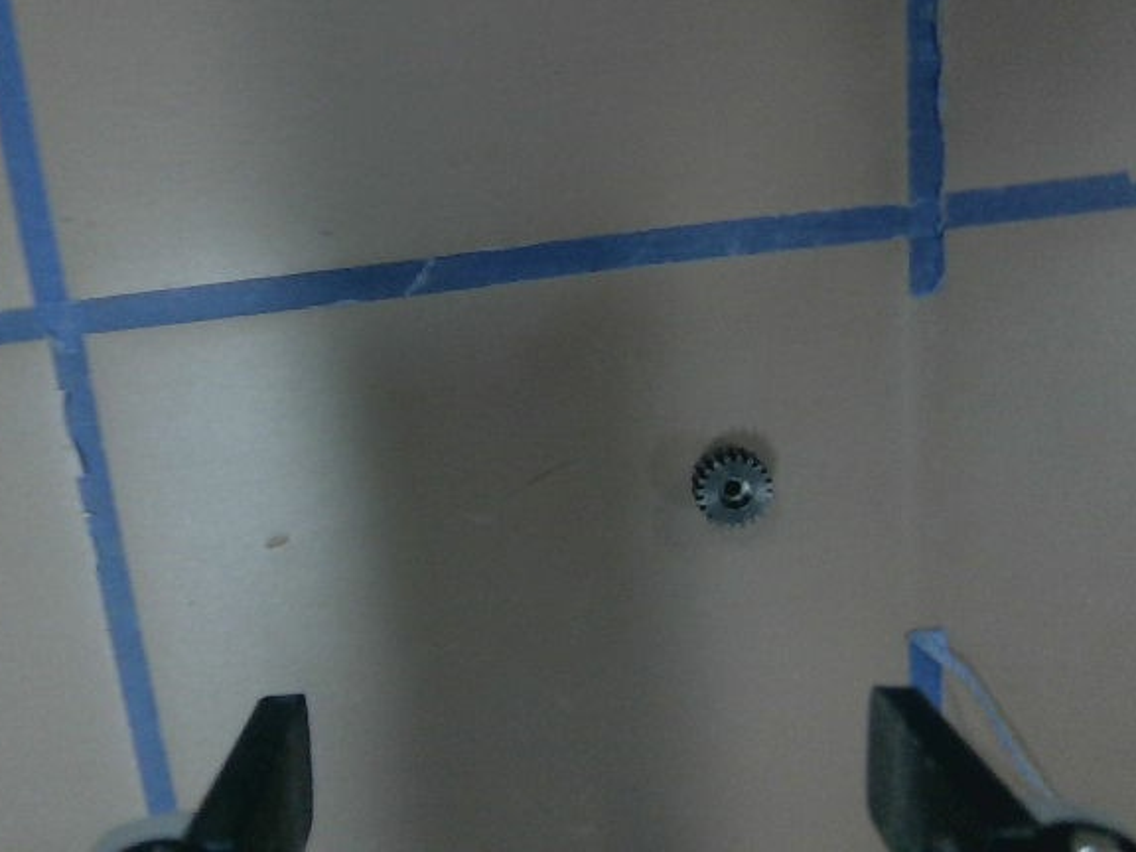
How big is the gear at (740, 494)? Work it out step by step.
Actual size ≈ 2.4 cm
Edge pixels: (702, 457), (761, 515)
Apparent size = √((761 − 702)² + (515 − 457)²) = 83 px
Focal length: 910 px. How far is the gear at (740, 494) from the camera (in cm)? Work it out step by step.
Depth = focal length × actual size ÷ apparent size = 910 × 2.4 ÷ 83 = 26.3 cm
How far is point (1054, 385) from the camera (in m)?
0.26
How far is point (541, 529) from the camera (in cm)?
27.3
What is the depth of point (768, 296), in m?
0.26
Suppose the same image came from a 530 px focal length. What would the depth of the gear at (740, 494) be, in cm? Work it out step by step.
Depth = focal length × actual size ÷ apparent size = 530 × 2.4 ÷ 83 = 15.3 cm
